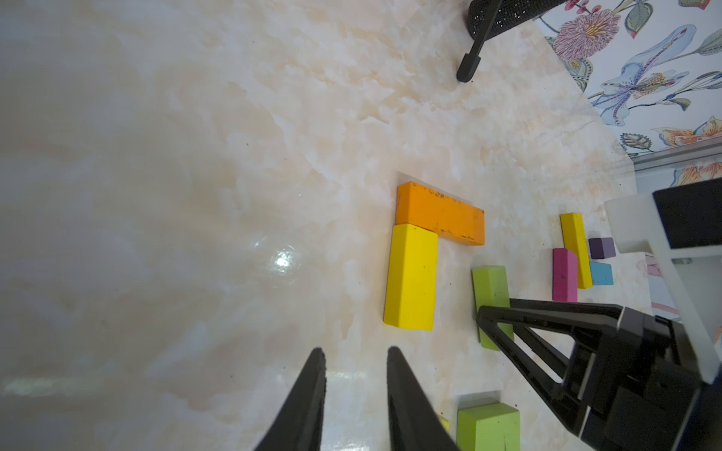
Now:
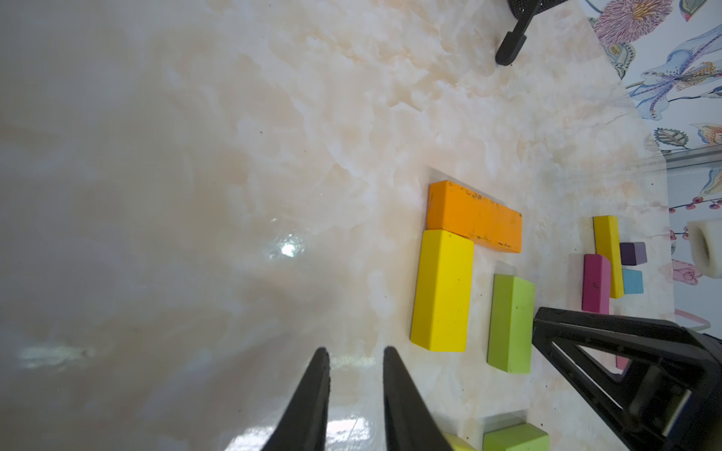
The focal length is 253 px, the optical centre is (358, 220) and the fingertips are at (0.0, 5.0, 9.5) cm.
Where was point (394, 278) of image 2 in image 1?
[367, 267]
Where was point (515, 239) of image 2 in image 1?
[478, 232]
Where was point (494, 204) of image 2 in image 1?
[456, 202]
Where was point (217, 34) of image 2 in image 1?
[209, 66]
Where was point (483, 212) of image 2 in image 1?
[446, 208]
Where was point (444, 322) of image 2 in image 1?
[412, 303]
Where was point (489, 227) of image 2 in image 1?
[453, 222]
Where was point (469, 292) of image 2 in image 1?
[435, 278]
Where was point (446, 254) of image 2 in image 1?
[411, 244]
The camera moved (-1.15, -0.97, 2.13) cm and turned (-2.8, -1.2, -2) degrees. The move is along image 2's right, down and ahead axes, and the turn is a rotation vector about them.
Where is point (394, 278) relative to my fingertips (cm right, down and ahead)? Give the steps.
Match in image 1: (367, 267)
Lens distortion: small
Corrected for the turn = (367, 267) rotated by (2.8, 1.2, 2) degrees = (371, 255)
Parallax in x = 371 - 394 = -23 px
Pixels from centre = 371 - 358 = 13 px
Depth = (focal length × move right - pixels from centre × move ahead) / parallax = (253 × (-1.15) - 13 × 2.13) / (-23) = (-290.95 - 27.69) / (-23) = -318.64 / (-23) = 13.9 cm
Right of the camera ≈ 2.0 cm
Down from the camera ≈ 3.0 cm
From the fingertips = (right, down, depth) - fingertips = (2.0, 3.0, 13.9) - (0.0, 5.0, 9.5) = (2.0, -2.0, 4.4) cm
Between the fingers? no
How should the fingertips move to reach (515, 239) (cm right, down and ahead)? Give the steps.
Match in image 1: (478, 232)
Lens distortion: small
Corrected for the turn = (478, 232) rotated by (2.8, 1.2, 2) degrees = (484, 224)
Parallax in x = 484 - 515 = -31 px
Pixels from centre = 484 - 358 = 126 px
Depth = (focal length × move right - pixels from centre × move ahead) / parallax = (253 × (-1.15) - 126 × 2.13) / (-31) = (-290.95 - 268.38) / (-31) = -559.33 / (-31) = 18.0 cm
Right of the camera ≈ 11.2 cm
Down from the camera ≈ 1.2 cm
From the fingertips = (right, down, depth) - fingertips = (11.2, 1.2, 18.0) - (0.0, 5.0, 9.5) = (11.2, -3.8, 8.5) cm
Between the fingers? no
